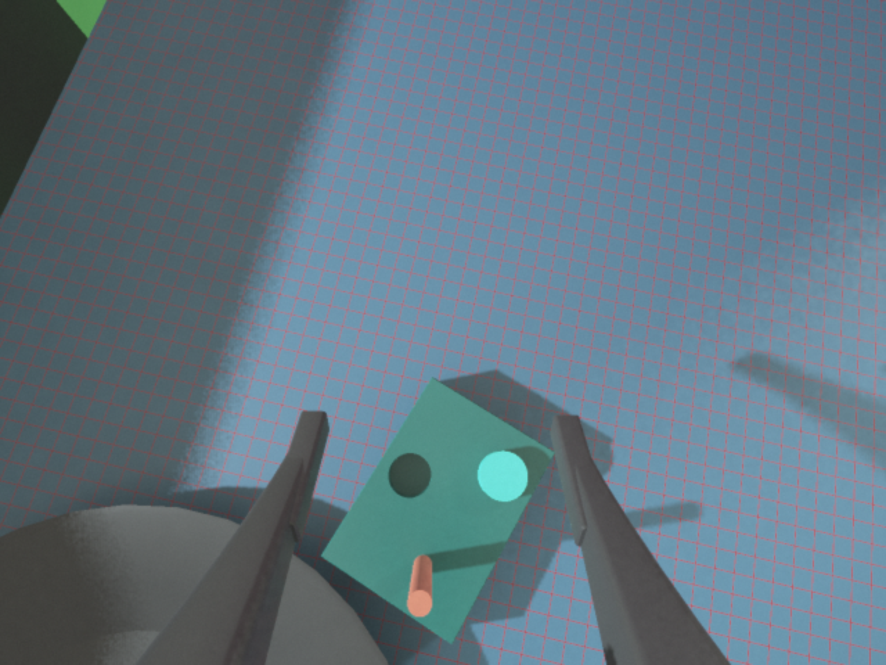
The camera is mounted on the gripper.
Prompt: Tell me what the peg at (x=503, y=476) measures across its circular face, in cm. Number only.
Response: 2

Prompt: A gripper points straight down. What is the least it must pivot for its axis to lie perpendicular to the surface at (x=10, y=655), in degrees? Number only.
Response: 17

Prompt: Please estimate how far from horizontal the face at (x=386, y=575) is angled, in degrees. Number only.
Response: 0

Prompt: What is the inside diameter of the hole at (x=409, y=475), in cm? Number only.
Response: 2

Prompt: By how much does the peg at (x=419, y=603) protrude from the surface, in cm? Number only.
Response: 5

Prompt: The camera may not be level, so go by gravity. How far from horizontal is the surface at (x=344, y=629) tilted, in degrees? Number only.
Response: 20

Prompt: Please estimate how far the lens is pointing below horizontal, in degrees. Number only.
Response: 77

